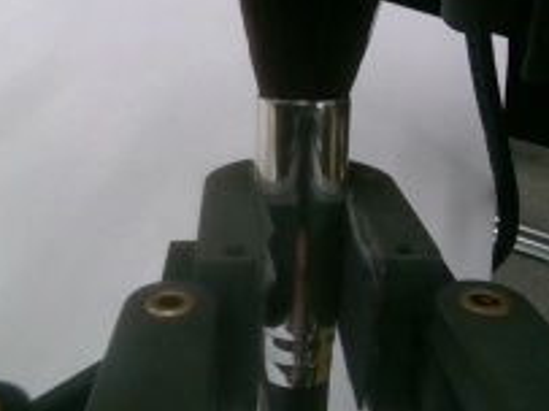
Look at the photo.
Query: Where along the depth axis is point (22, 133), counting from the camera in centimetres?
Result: 29.0 centimeters
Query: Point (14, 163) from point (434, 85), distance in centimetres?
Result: 27.0 centimeters
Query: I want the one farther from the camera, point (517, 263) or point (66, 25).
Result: Point (517, 263)
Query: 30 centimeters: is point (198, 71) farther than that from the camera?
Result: Yes
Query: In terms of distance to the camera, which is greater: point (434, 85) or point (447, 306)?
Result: Point (434, 85)
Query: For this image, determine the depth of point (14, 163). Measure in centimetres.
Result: 27.3 centimeters
